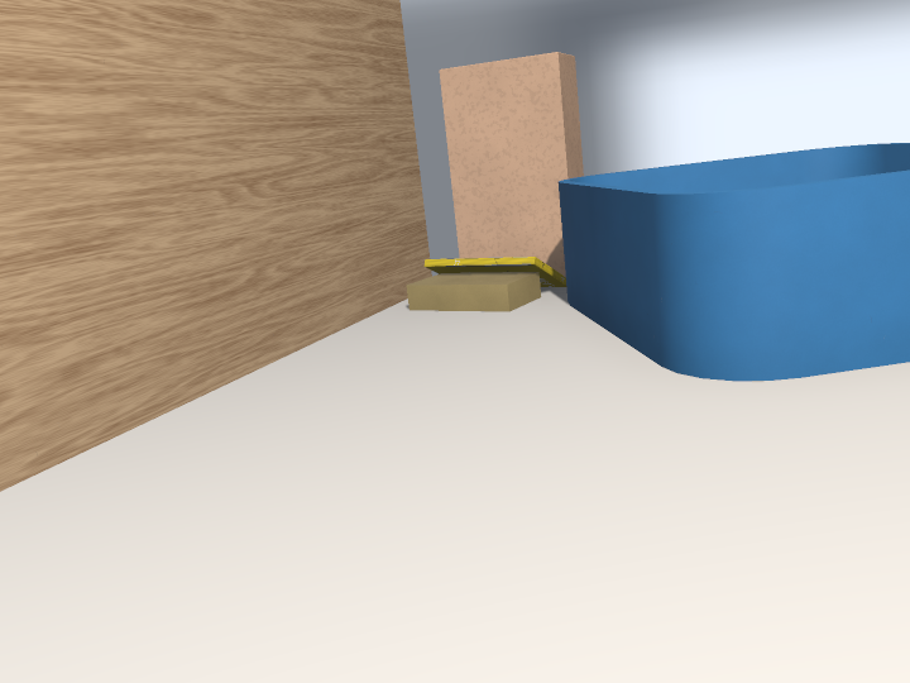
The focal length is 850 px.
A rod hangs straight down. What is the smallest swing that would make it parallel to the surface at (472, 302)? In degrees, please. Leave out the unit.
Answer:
0
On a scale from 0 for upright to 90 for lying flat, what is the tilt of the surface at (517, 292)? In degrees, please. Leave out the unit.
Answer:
0
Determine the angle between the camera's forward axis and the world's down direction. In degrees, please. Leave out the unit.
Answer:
77
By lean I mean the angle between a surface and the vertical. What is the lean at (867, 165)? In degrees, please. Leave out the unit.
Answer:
0
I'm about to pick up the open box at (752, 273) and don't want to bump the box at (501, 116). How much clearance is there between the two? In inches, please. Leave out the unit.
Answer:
2.1
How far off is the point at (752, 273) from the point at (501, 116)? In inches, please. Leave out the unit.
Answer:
15.8
